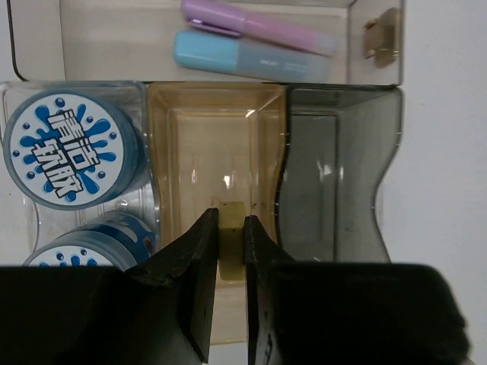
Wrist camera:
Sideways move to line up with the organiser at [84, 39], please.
Left 113mm

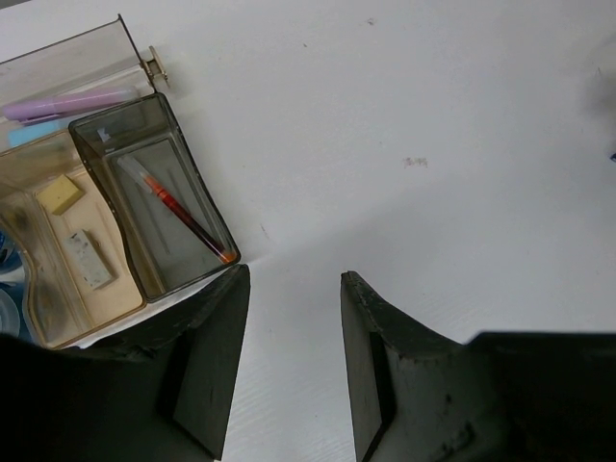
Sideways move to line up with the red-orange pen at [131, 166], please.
Left 166mm

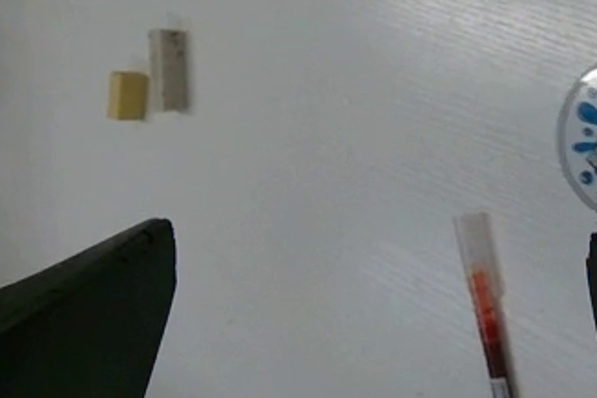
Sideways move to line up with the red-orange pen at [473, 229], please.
Right 39mm

